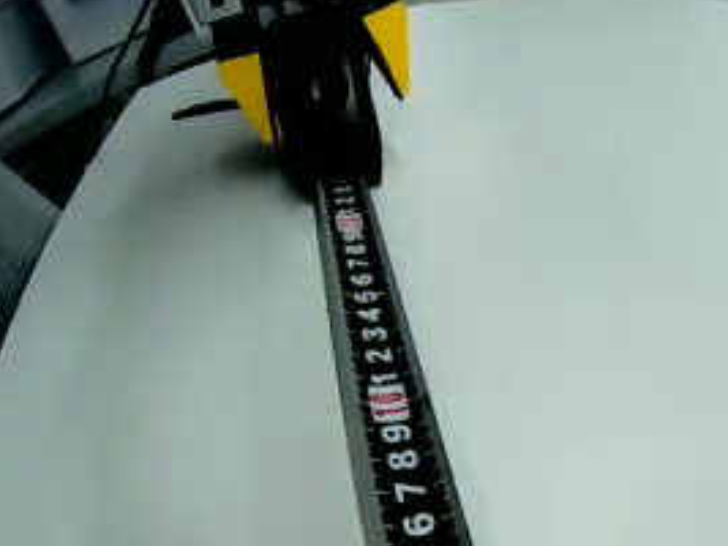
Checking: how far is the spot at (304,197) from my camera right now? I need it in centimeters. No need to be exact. 29
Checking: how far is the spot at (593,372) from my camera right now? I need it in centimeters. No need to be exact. 17
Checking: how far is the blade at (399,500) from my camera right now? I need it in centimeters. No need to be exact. 14
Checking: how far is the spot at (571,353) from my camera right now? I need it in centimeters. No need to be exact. 18
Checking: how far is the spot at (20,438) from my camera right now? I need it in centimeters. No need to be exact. 21
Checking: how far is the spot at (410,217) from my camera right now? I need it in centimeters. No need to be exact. 26
